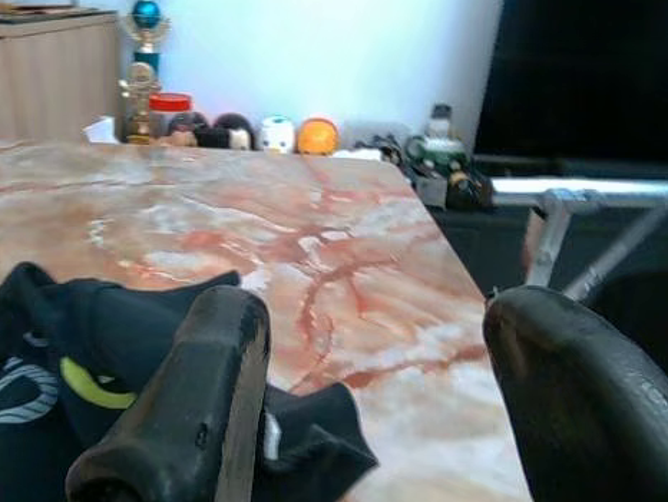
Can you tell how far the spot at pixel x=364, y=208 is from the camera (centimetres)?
66.5 centimetres

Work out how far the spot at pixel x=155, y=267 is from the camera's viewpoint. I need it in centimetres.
47.5 centimetres

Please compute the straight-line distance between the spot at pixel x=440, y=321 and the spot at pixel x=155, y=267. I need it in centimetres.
23.6 centimetres

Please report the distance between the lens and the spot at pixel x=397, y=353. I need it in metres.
0.396 metres

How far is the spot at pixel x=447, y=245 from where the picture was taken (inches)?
23.2 inches

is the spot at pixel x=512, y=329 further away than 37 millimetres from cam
yes

